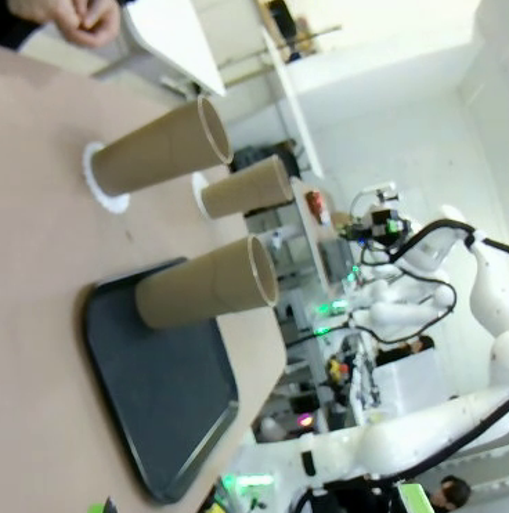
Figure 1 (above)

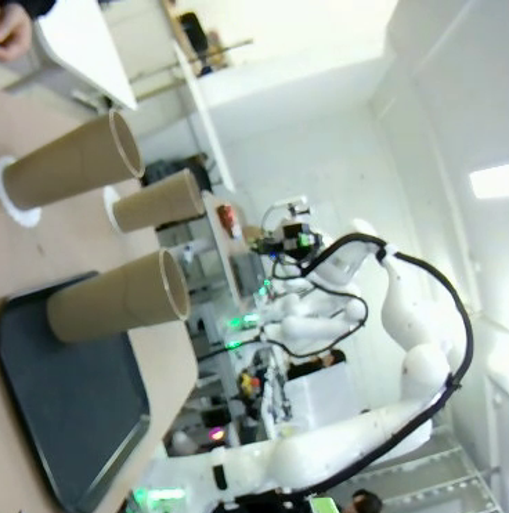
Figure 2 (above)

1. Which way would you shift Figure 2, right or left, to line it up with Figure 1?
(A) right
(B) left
A
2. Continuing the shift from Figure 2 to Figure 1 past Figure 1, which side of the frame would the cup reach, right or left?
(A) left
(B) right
B
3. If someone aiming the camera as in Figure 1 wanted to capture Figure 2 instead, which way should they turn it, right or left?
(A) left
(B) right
B
